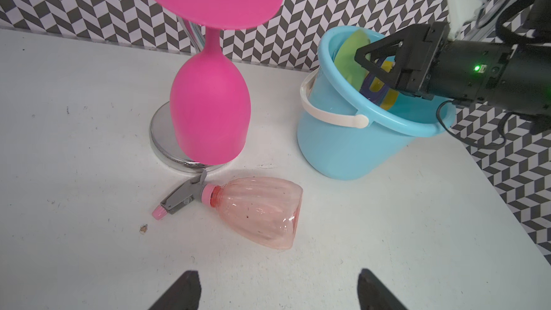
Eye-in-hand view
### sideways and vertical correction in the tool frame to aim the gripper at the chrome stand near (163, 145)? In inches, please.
To line the gripper up with the chrome stand near (163, 145) in its own frame, it should move 6.2 inches left and 2.4 inches down.

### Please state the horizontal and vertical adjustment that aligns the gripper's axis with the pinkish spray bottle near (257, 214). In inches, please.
Move the gripper 0.2 inches left and 4.0 inches down.

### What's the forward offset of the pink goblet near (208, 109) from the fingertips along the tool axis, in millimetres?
Estimated 114 millimetres.

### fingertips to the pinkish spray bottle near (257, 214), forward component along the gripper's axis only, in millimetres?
Around 143 millimetres to go.

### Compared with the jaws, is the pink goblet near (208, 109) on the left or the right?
Left, no doubt.

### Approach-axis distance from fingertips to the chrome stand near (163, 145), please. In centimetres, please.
The chrome stand near (163, 145) is 24.6 centimetres ahead.

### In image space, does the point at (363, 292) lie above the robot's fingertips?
No.

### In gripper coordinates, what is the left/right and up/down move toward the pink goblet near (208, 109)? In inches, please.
To center the pink goblet near (208, 109) on the tool axis, the gripper moves 1.8 inches left and 1.4 inches up.

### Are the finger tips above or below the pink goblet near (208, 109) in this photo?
The finger tips appear below the pink goblet near (208, 109) in the photo.

